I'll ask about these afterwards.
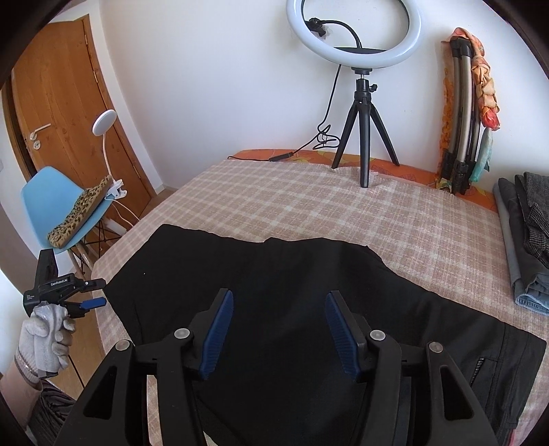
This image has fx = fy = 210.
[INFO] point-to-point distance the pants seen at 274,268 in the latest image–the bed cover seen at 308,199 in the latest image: 15.9 cm
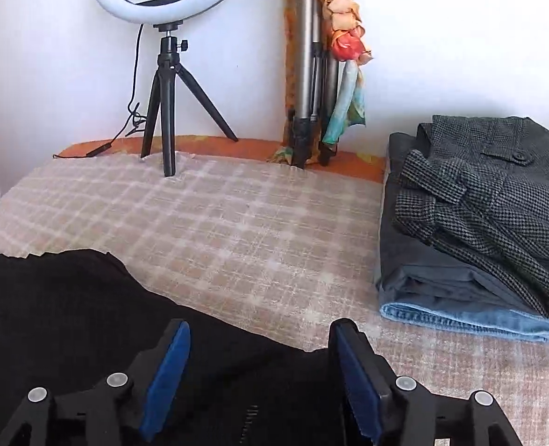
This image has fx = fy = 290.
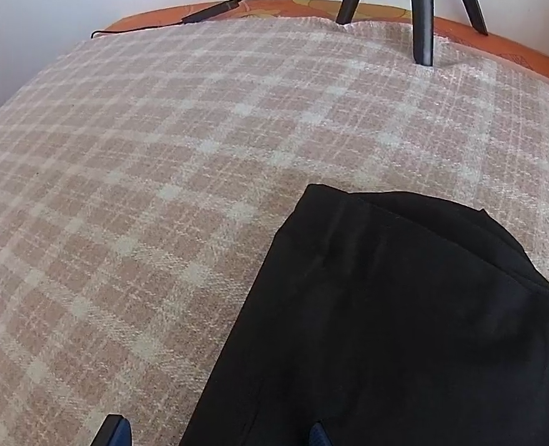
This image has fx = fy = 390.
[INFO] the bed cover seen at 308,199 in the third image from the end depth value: 36.4 cm
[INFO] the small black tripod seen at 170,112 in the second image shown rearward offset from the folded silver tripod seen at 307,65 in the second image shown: 6.4 cm
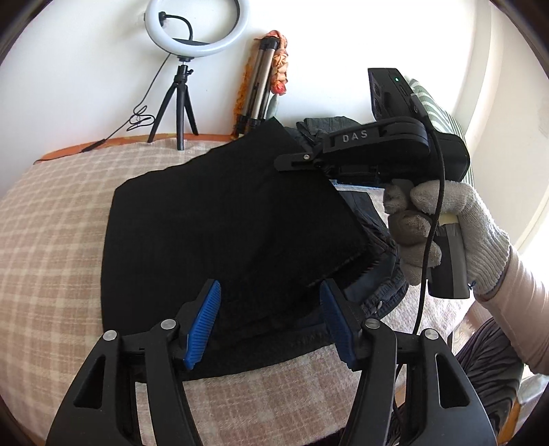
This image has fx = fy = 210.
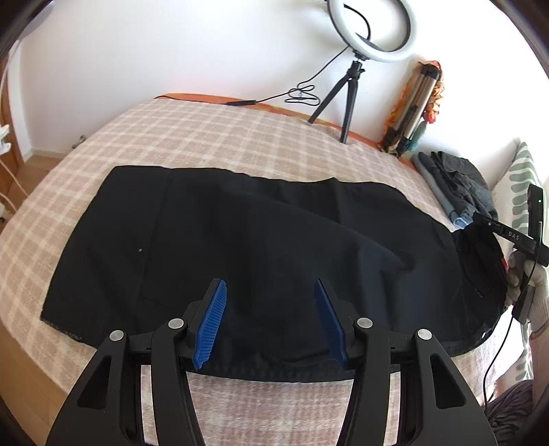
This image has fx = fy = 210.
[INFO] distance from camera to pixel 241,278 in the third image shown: 16.6 cm
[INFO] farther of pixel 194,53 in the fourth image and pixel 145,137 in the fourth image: Pixel 145,137 in the fourth image
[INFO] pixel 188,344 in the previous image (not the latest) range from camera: 6.6 cm
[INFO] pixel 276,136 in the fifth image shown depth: 35.4 cm
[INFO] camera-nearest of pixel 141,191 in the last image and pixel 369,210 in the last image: Pixel 141,191 in the last image
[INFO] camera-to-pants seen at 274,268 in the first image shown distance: 26.0 cm
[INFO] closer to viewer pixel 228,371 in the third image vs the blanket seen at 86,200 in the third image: Pixel 228,371 in the third image
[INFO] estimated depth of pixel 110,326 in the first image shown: 25.3 cm
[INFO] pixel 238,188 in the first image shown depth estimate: 46.2 cm
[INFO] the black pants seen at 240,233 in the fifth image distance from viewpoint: 19.4 cm
